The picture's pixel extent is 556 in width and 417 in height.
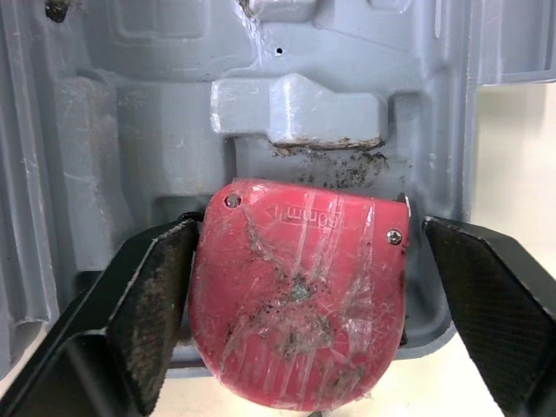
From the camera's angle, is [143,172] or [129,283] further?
[143,172]

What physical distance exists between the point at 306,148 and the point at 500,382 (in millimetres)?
72

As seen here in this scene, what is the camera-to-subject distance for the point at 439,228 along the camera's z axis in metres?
0.089

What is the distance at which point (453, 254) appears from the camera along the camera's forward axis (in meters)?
0.084

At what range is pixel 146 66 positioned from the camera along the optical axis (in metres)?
0.095

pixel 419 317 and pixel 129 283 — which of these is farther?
pixel 419 317

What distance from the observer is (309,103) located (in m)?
0.095

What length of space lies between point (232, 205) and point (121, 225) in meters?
0.035

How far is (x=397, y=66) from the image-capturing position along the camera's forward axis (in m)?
0.096

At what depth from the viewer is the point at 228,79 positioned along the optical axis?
0.095 metres

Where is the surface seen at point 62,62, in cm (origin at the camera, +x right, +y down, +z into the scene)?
(-5.5, -3.8, 8.8)

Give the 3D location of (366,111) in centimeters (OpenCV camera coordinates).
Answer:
(2.6, -2.7, 9.7)

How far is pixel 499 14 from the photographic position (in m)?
0.088

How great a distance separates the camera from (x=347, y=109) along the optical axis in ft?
0.315

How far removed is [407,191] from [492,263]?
0.040 m
